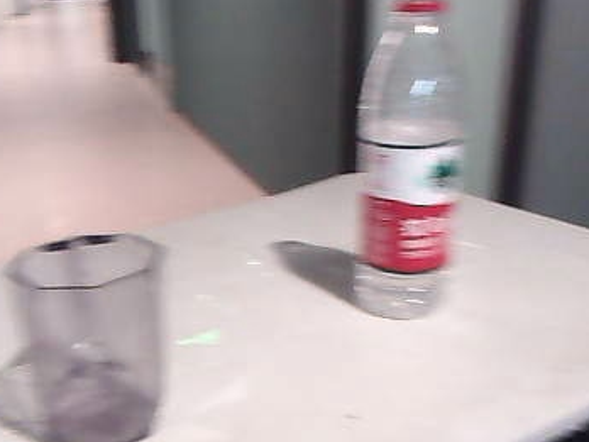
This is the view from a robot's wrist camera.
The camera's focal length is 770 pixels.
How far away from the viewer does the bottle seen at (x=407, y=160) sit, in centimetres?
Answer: roughly 52.1 cm
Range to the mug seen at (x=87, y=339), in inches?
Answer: roughly 15.1 in
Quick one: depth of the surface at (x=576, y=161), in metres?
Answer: roughly 1.544 m
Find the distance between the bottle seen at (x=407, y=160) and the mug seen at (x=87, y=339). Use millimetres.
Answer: roughly 248 mm
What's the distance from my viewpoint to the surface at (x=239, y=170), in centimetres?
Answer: roughly 408.6 cm
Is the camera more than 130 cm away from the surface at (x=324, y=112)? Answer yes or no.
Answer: yes
